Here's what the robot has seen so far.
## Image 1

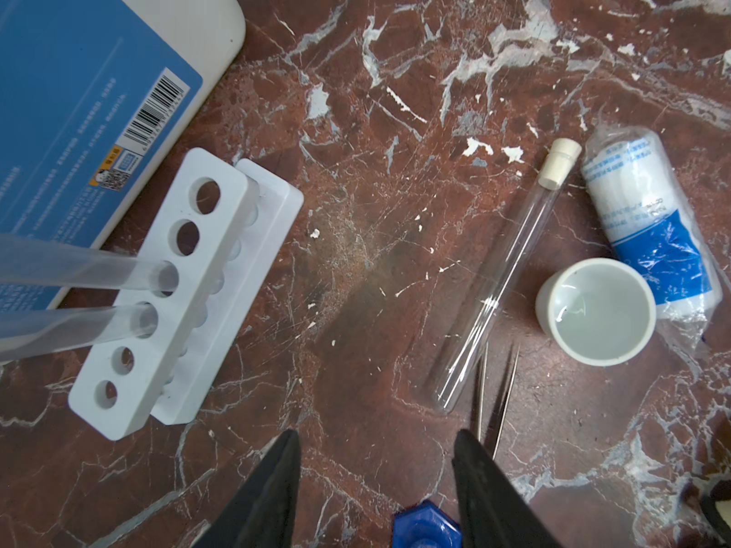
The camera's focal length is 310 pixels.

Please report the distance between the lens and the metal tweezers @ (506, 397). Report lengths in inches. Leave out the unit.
6.8
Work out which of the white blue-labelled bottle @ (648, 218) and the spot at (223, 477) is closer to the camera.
white blue-labelled bottle @ (648, 218)
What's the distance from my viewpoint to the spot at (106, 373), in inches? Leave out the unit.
6.3
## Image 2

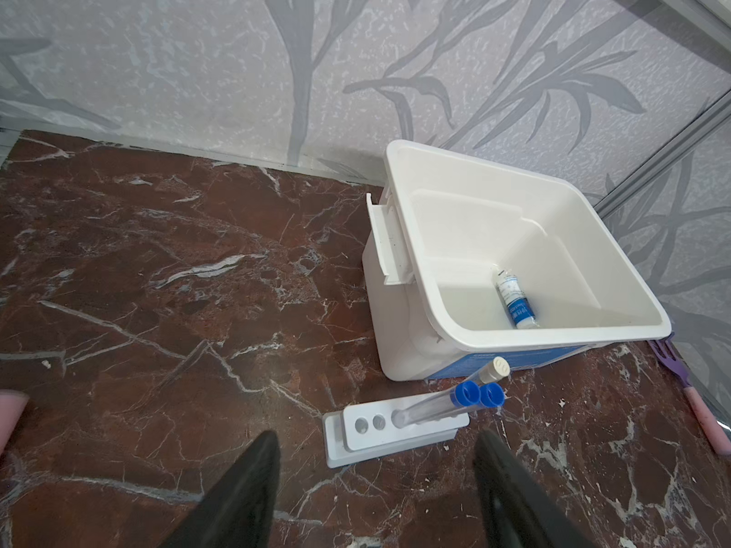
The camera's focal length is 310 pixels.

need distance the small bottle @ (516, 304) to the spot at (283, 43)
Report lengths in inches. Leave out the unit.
19.4
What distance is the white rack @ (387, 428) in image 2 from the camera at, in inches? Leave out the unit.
11.8
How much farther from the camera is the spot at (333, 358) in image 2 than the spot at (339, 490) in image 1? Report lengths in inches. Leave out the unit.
7.2
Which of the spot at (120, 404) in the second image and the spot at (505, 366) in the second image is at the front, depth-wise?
spot at (505, 366) in the second image
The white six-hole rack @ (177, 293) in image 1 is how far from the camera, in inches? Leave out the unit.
6.1
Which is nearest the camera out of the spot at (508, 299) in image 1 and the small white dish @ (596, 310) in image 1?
small white dish @ (596, 310) in image 1
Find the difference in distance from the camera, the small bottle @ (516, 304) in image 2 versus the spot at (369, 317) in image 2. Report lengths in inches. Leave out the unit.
2.8
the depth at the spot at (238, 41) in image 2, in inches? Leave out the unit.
15.8
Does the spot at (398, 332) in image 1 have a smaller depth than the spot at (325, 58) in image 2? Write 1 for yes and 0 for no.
1
